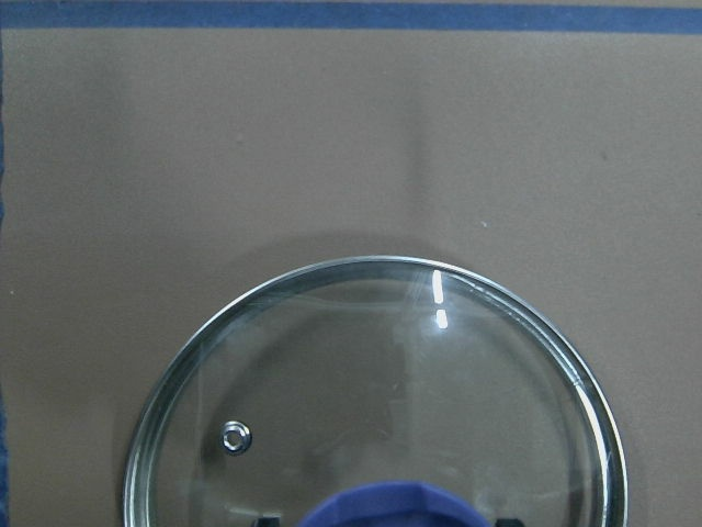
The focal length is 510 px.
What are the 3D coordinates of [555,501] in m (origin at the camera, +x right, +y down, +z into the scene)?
(0.076, 0.088, 0.191)

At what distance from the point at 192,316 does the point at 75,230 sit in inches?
2.11

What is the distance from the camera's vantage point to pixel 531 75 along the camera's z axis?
0.190 metres

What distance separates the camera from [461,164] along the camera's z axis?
0.190 m

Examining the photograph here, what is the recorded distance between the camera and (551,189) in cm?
19.1

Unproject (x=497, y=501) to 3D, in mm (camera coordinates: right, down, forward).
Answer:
(54, 87, 190)

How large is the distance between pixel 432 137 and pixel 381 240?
43 millimetres

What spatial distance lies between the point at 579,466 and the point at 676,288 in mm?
77

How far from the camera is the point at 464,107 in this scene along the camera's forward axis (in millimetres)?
190

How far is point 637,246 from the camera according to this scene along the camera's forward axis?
0.193 m

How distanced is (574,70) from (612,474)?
0.152m

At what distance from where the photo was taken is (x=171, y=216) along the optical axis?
188mm

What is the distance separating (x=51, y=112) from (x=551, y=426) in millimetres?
219

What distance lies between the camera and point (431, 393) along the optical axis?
19.0 centimetres

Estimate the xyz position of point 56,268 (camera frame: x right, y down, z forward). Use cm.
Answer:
(-10.9, 0.1, 18.8)

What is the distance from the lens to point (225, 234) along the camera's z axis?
189 millimetres

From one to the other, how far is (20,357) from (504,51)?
212 millimetres

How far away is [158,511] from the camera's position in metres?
0.189
